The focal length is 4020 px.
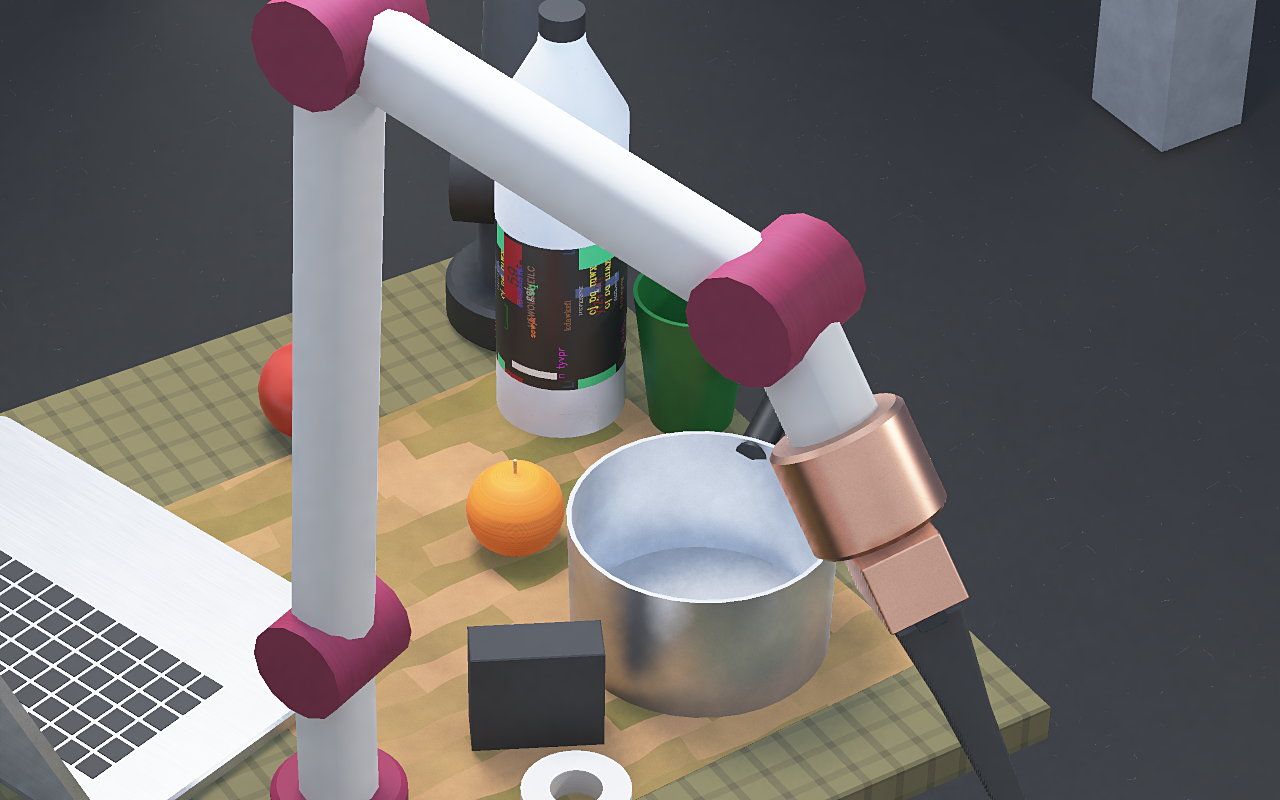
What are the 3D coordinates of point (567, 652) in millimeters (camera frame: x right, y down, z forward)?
(-44, 152, 2426)

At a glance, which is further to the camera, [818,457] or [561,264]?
[561,264]

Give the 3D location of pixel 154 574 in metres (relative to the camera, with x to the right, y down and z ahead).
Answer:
(-0.311, 0.112, 2.574)

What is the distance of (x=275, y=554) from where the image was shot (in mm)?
2611

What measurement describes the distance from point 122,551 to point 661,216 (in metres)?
0.723

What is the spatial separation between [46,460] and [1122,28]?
210.2 centimetres

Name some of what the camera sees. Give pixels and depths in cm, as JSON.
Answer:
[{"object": "pot", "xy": [698, 548], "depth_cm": 261.5}]

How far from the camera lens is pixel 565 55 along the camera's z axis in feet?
8.406

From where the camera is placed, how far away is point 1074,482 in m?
4.036

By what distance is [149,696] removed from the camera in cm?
248.1

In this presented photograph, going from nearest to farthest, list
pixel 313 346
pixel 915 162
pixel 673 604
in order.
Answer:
pixel 313 346 < pixel 673 604 < pixel 915 162

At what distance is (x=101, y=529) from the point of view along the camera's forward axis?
2.610 metres

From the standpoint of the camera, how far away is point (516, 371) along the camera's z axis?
269.3 centimetres

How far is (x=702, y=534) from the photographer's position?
8.565ft

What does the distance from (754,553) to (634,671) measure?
164mm

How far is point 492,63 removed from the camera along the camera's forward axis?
270.3 centimetres

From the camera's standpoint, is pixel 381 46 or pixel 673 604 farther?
pixel 673 604

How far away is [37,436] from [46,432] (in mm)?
24
